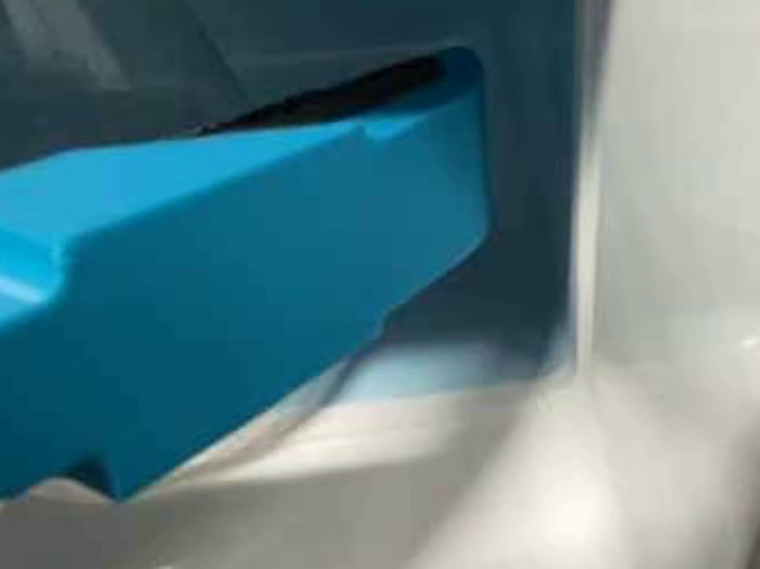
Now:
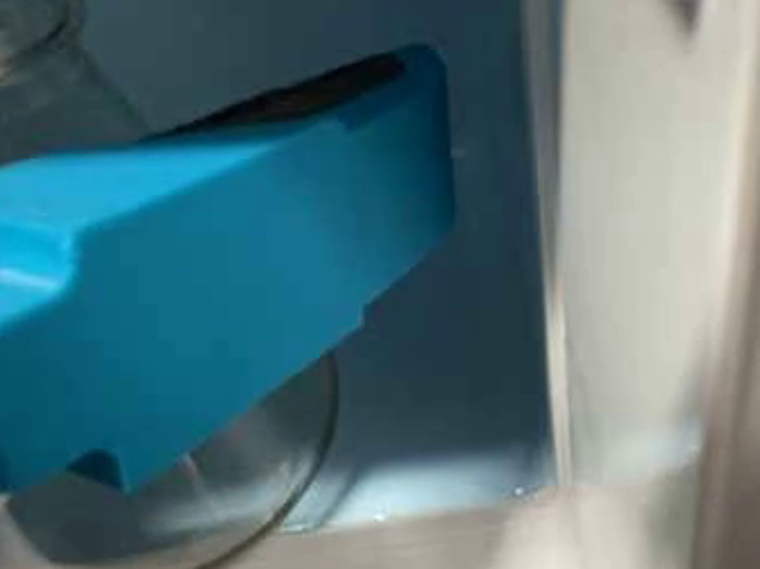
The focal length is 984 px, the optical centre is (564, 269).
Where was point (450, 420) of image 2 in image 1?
[456, 305]
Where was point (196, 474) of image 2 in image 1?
hidden
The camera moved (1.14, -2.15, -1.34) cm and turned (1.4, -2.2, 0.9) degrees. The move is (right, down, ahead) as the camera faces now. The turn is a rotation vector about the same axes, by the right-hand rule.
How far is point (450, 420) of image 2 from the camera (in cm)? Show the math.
In image 1: (456, 305)
Lens distortion: small
Without the rotation = (456, 305) rotated by (-1.4, 2.2, -0.9) degrees = (495, 330)
Parallax in y = 330 - 420 = -90 px
Pixels from centre = 330 - 269 = 61 px
Depth = (focal length · move down - pixels from centre · move ahead) / parallax = (984 · (-2.15) - 61 · (-1.34)) / (-90) = (-2115.6 - (-81.74)) / (-90) = -2033.86 / (-90) = 22.6 cm
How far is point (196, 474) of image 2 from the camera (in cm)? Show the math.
In image 1: hidden, so can't triangulate
Depth ≈ 19.6 cm
